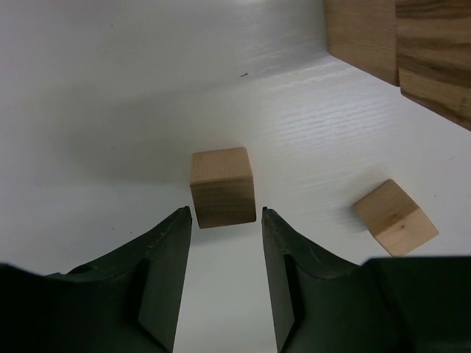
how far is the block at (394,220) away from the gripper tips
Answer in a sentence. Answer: The block at (394,220) is located 9.6 cm from the end effector's fingertips.
